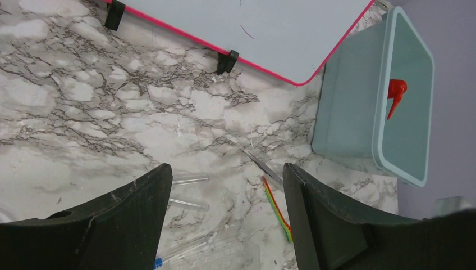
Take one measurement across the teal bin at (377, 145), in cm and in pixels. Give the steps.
True size: about 23.4 cm
Opposite edges: (322, 82), (431, 100)
Apparent size = sqrt((431 - 322)^2 + (100 - 82)^2) = 110 px
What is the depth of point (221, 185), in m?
0.366
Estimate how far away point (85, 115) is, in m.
0.265
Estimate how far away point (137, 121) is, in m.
0.298
